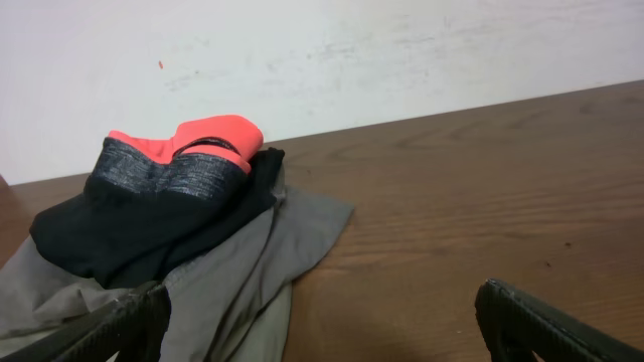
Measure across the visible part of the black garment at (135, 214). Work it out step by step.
Actual size ~ 15.0 cm
Endpoints: (48, 209), (246, 222)
Size in pixels = sqrt((246 - 48)**2 + (222 - 209)**2) = 198 px
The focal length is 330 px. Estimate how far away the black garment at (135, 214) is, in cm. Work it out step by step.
Depth = focal length * actual size / size in pixels = 330 * 15.0 / 198 = 25.0 cm
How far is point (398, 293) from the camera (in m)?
0.295
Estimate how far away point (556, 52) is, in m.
0.597
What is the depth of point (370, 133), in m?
0.596
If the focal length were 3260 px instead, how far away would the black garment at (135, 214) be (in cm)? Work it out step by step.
Depth = focal length * actual size / size in pixels = 3260 * 15.0 / 198 = 247.0 cm
